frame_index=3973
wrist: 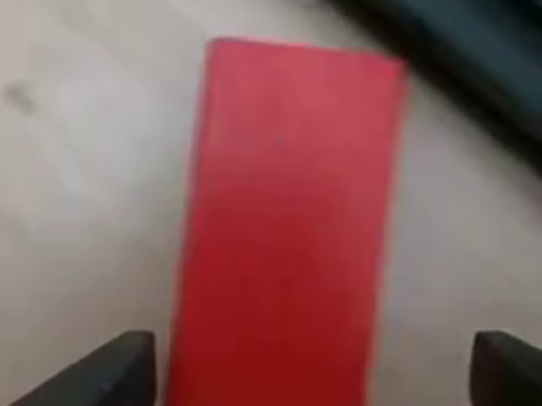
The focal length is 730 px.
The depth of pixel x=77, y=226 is 5 in.
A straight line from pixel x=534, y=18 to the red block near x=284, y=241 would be 2 in long.
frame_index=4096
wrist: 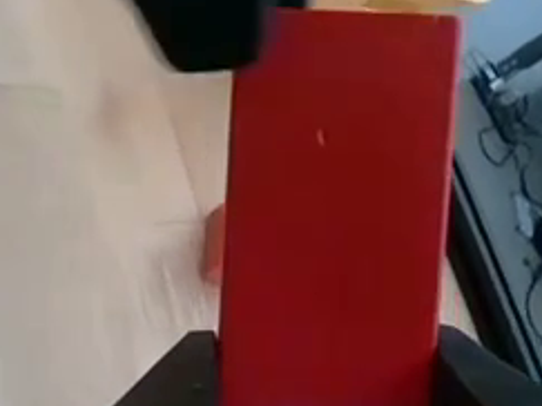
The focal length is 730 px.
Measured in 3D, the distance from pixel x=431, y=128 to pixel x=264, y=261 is 1 in.
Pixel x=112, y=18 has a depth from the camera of 12 in.
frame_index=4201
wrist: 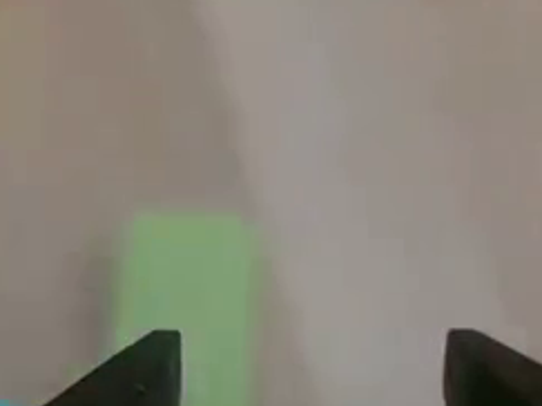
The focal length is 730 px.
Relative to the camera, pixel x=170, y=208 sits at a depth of 7 in.
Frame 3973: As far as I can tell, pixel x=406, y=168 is 5 in from the camera.
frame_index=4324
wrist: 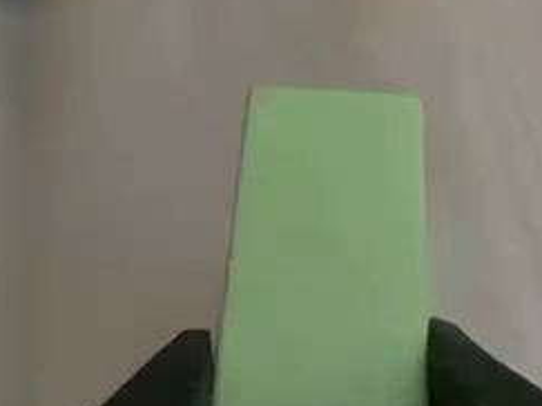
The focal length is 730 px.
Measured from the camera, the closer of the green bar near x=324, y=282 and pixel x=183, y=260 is the green bar near x=324, y=282.
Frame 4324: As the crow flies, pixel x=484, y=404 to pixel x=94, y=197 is 5 in.
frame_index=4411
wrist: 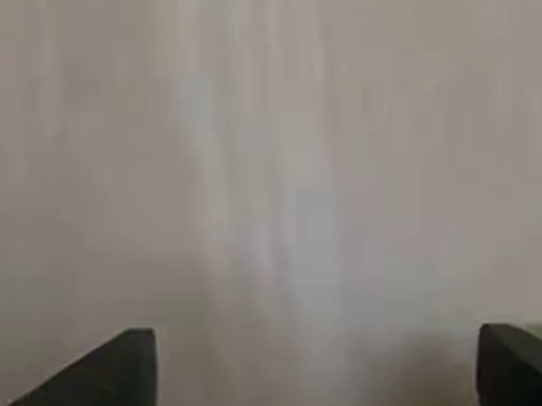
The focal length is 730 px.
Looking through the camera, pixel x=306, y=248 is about 5 in away.
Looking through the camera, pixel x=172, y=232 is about 5 in away.
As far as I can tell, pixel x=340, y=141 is 5 in from the camera.
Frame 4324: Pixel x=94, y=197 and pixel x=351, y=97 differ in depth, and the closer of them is pixel x=351, y=97.
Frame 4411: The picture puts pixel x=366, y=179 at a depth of 5 in.
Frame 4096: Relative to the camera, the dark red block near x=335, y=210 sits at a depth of 4 in.
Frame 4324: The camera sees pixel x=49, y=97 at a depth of 8 in.
